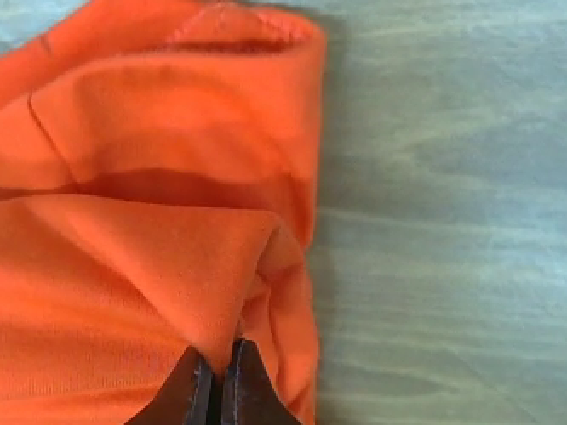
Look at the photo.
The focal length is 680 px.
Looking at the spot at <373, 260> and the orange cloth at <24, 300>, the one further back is the spot at <373, 260>.
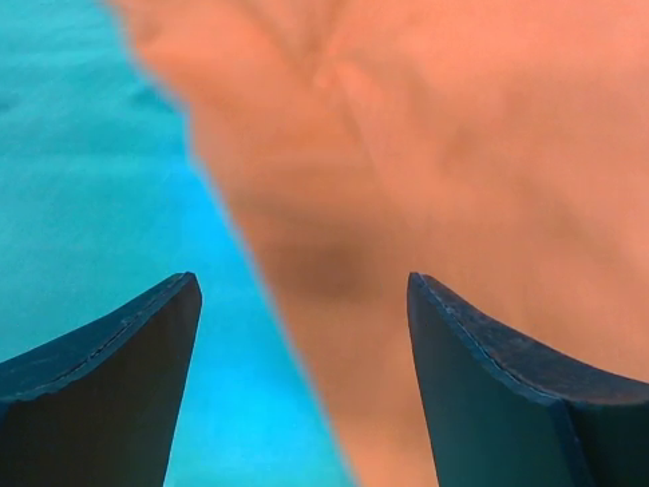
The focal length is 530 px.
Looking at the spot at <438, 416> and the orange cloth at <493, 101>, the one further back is the orange cloth at <493, 101>.
